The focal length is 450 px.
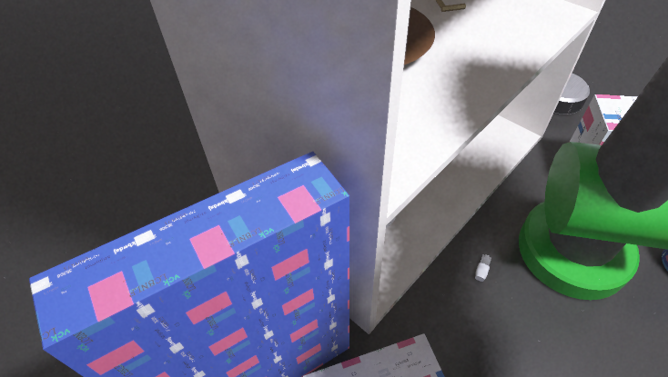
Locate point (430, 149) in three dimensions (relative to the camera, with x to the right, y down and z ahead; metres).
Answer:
(0.089, -0.036, 0.414)

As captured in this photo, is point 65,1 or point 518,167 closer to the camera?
point 518,167

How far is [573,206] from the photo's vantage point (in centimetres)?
46.4

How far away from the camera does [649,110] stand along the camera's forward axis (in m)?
0.376

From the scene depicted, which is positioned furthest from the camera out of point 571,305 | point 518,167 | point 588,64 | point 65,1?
point 65,1

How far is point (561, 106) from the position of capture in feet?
2.478

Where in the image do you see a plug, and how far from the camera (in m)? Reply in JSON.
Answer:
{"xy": [482, 268], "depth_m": 0.575}

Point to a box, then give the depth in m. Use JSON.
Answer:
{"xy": [210, 294], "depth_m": 0.295}

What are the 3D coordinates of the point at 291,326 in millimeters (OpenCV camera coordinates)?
(-37, 122, 398)

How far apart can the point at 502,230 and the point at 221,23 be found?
46.6 cm

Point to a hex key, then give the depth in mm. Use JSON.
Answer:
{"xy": [440, 0], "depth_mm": 570}

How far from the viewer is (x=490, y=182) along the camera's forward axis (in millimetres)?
667

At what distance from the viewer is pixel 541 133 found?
0.721 metres

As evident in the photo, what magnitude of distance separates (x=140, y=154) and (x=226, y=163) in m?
0.283

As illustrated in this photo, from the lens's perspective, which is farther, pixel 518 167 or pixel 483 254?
pixel 518 167

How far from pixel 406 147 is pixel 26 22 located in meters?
1.000

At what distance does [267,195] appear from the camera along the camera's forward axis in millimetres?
305

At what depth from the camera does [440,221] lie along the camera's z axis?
0.625 metres

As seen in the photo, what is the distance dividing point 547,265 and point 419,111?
0.269 metres

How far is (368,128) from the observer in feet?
0.954
